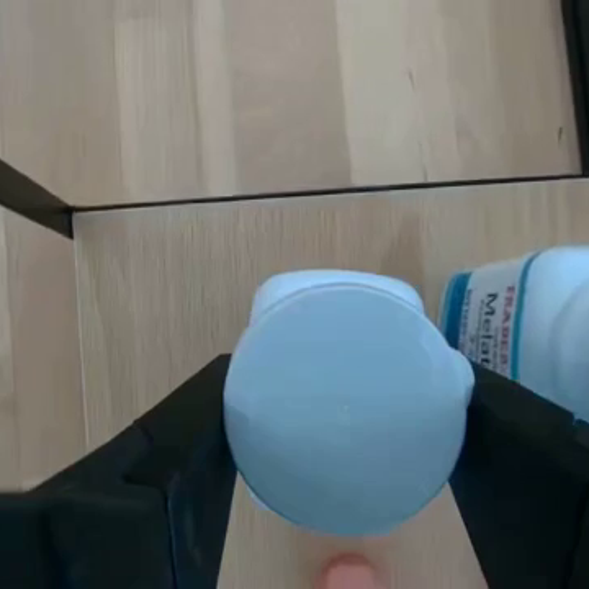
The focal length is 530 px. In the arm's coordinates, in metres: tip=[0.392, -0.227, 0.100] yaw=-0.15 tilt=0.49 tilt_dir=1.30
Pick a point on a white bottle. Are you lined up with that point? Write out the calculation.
White bottle: at (342, 416)
Going straight down, the gripper lands at: (332, 380)
Offset right in the picture: about -0.002 m
Offset up in the picture: about -0.004 m
Picture right, in the arm's axes = (cos(yaw), sin(yaw)) = (cos(-0.15), sin(-0.15)) = (0.989, -0.149)
Picture up, in the arm's axes = (-sin(yaw), cos(yaw)) = (0.149, 0.989)
Move = offset right * picture right + offset up * picture up = -0.002 * (0.989, -0.149) + (-0.004) * (0.149, 0.989) = (-0.003, -0.004) m
Target = tip + move = (0.392, -0.227) + (-0.003, -0.004) = (0.389, -0.231) m
Length of the move = sqrt((-0.003)^2 + (-0.004)^2) = 0.005 m
Lined up (within 0.02 m)? 0.005 < 0.02, so yes
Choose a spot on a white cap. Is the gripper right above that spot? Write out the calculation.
White cap: at (254, 442)
Going straight down, the gripper lands at: (332, 380)
Offset right in the picture: about -0.016 m
Offset up in the picture: about -0.008 m
Picture right, in the arm's axes = (cos(yaw), sin(yaw)) = (cos(-0.15), sin(-0.15)) = (0.989, -0.149)
Picture up, in the arm's axes = (-sin(yaw), cos(yaw)) = (0.149, 0.989)
Move = offset right * picture right + offset up * picture up = -0.016 * (0.989, -0.149) + (-0.008) * (0.149, 0.989) = (-0.017, -0.006) m
Target = tip + move = (0.392, -0.227) + (-0.017, -0.006) = (0.375, -0.233) m
Length of the move = sqrt((-0.017)^2 + (-0.006)^2) = 0.018 m
Lined up (within 0.02 m)? 0.018 < 0.02, so yes
